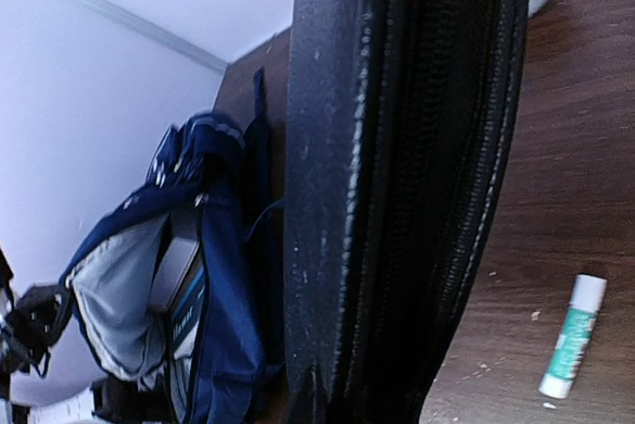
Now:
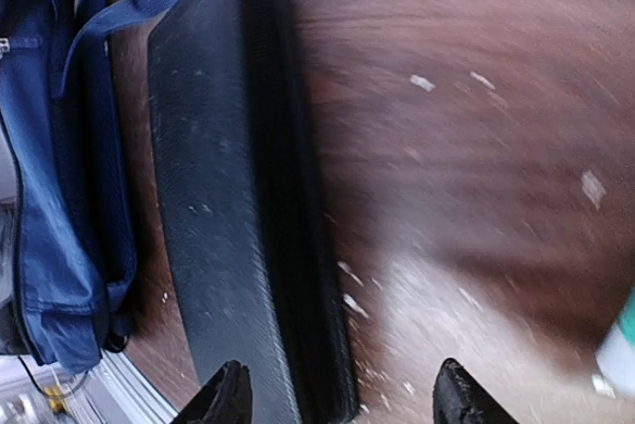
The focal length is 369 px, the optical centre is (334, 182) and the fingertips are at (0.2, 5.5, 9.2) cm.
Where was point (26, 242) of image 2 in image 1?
[208, 332]
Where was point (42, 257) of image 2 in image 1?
[221, 341]
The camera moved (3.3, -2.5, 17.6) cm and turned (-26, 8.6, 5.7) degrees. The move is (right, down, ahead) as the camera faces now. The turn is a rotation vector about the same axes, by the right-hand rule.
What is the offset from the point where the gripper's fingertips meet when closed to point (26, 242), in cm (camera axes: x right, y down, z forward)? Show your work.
Same point in image 1: (208, 332)
Lens distortion: too large to triangulate
Estimated depth ≈ 19.3 cm
Right of the camera ≈ -21.6 cm
Down from the camera ≈ 4.2 cm
Offset = (right, down, depth) - fingertips = (-21.6, 4.2, 19.3) - (0.2, 5.5, 9.2) = (-21.8, -1.3, 10.1) cm
Between the fingers? no
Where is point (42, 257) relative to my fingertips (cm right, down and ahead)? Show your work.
Same point in image 1: (221, 341)
Lens distortion: too large to triangulate
Estimated depth ≈ 19.8 cm
Right of the camera ≈ -20.4 cm
Down from the camera ≈ 5.2 cm
Offset = (right, down, depth) - fingertips = (-20.4, 5.2, 19.8) - (0.2, 5.5, 9.2) = (-20.6, -0.3, 10.6) cm
Between the fingers? no
